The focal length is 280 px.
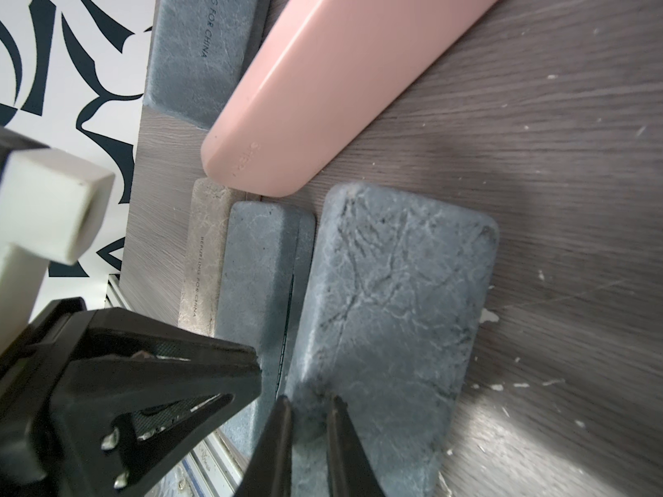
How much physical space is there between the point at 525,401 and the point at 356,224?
4.00 inches

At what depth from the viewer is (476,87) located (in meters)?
0.136

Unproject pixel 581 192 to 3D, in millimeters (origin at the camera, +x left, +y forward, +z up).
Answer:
(-95, 111, 20)

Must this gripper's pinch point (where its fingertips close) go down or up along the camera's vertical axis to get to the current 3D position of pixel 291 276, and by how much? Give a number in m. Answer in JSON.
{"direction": "up", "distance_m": 0.034}

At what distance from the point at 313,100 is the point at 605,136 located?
11.3 cm

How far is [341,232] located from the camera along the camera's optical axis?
0.088m

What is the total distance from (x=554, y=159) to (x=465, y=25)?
66 mm

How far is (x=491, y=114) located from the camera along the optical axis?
13.1cm

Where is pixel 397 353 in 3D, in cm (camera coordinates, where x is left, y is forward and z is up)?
(-2.1, 9.3, -3.2)

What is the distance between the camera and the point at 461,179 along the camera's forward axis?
13.8 cm

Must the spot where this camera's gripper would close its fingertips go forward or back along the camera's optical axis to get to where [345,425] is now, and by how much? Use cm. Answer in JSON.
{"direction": "back", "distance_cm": 1.8}

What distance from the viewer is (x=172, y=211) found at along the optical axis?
1.234 feet

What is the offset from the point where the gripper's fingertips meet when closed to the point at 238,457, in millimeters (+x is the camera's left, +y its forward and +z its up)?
(79, 147, -121)

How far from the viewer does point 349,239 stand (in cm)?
8.9

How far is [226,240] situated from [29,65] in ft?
1.747

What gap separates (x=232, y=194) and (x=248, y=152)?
82 mm

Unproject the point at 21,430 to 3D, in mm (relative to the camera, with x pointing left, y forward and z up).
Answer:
(96, 81, -53)

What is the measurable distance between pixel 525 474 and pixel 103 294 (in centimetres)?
73.4

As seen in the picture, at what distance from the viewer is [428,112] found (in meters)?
0.150

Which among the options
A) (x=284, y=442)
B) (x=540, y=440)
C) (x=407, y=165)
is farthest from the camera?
(x=407, y=165)

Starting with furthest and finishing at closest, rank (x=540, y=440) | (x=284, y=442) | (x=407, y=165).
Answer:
(x=407, y=165) → (x=540, y=440) → (x=284, y=442)

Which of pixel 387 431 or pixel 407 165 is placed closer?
pixel 387 431

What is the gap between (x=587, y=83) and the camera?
0.366ft

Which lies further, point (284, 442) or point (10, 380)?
point (10, 380)

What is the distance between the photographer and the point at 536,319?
118mm

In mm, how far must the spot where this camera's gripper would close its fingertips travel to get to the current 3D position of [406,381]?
31

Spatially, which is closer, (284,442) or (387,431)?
(284,442)
